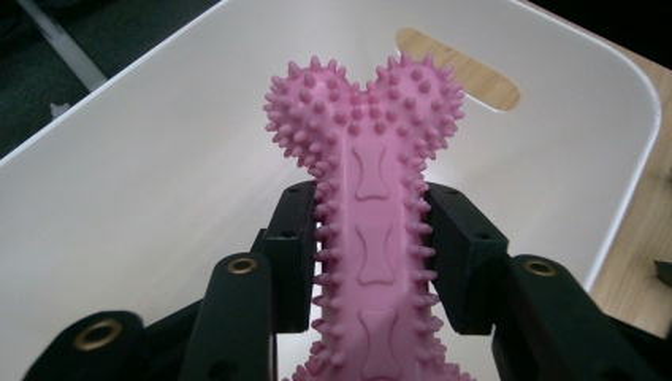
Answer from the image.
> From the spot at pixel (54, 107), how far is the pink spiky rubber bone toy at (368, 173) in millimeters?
Roughly 1444 mm.
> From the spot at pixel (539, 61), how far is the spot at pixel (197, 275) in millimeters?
Roughly 244 mm.
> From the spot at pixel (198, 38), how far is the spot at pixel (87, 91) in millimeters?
Roughly 1314 mm.
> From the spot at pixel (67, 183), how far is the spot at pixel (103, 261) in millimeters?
Roughly 53 mm.
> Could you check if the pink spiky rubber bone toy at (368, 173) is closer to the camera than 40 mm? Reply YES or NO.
NO.
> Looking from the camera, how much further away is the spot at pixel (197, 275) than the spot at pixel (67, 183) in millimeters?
Roughly 95 mm.
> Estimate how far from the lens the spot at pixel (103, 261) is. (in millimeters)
Roughly 181 mm.
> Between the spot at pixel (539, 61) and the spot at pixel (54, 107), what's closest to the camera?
The spot at pixel (539, 61).
